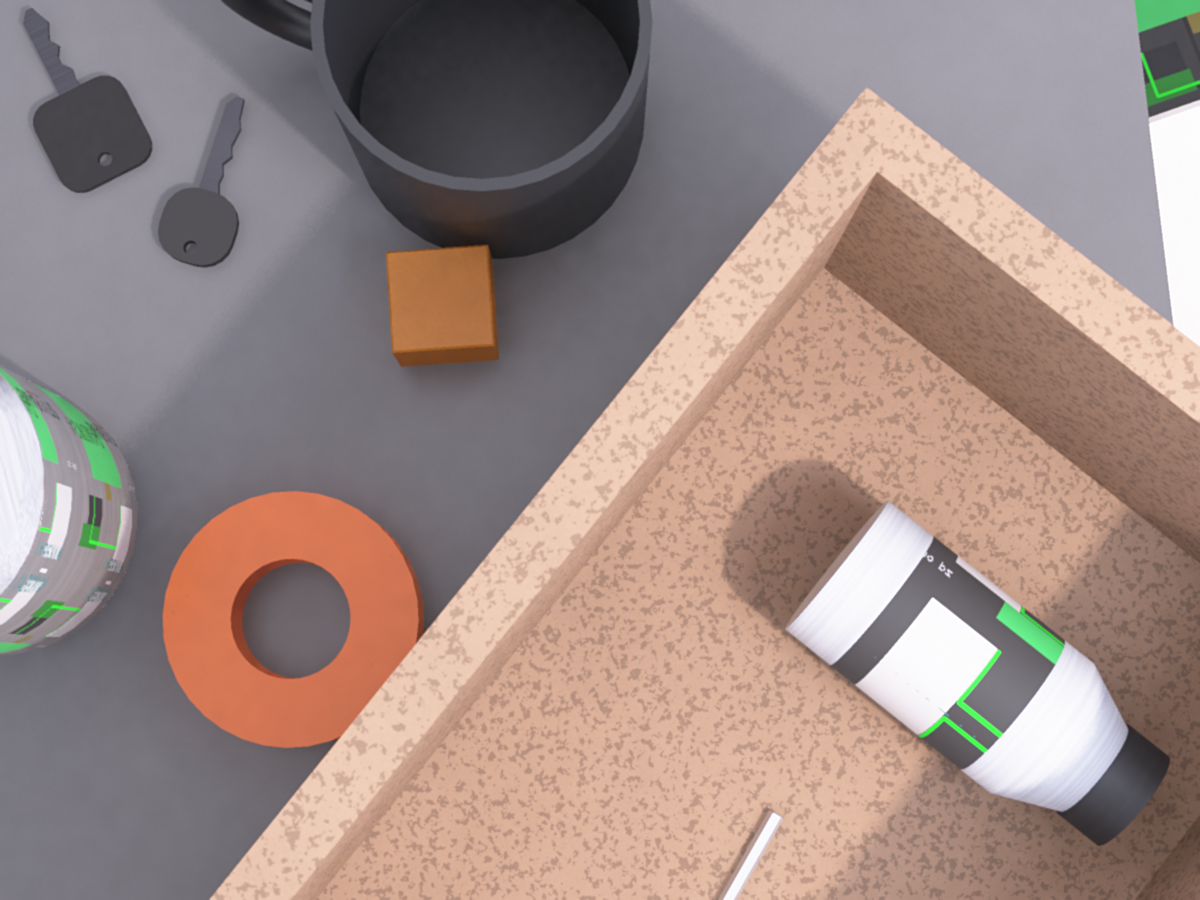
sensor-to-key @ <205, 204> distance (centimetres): 61
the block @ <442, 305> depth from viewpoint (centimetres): 58
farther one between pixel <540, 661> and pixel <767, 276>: pixel <540, 661>
